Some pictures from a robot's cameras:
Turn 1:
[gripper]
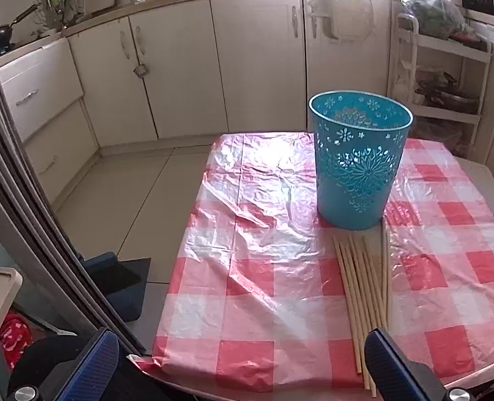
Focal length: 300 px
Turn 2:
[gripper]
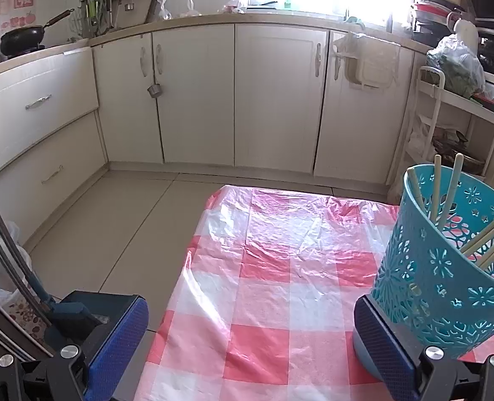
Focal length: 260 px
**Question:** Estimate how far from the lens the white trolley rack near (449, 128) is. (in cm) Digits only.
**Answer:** 83.6

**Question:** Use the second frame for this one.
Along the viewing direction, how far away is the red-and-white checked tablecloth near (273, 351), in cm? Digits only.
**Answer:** 19.7

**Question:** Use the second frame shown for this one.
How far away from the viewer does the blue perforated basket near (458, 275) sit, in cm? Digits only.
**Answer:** 8.8

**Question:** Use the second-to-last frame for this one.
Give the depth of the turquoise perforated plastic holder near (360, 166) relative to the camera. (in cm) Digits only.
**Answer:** 33.0

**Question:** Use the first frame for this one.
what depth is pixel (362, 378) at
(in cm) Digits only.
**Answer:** 23.5

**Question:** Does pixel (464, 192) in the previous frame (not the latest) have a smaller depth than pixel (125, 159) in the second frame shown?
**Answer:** Yep.

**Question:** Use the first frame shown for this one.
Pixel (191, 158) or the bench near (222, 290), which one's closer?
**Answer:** bench near (222, 290)

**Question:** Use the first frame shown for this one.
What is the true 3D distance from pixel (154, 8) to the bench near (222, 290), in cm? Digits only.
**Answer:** 125.1

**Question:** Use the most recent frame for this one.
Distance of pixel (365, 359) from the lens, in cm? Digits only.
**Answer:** 17.7

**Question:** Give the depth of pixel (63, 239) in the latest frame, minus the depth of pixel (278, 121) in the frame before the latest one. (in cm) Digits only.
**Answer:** -48.6

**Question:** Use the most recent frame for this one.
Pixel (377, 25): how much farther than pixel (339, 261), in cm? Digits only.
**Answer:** 85.7

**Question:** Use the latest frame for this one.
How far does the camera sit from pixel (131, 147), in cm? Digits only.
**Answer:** 125.2

